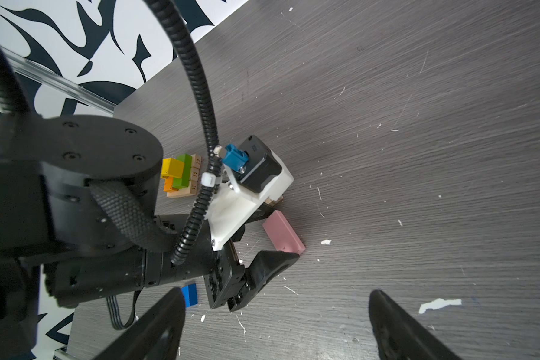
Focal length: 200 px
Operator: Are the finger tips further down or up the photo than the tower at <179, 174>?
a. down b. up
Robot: a.
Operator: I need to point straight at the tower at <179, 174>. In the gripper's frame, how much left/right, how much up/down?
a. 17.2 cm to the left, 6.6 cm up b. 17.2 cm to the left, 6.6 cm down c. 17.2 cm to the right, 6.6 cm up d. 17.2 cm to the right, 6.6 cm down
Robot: b.
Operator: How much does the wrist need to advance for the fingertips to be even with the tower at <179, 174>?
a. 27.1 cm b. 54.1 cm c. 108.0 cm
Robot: a.
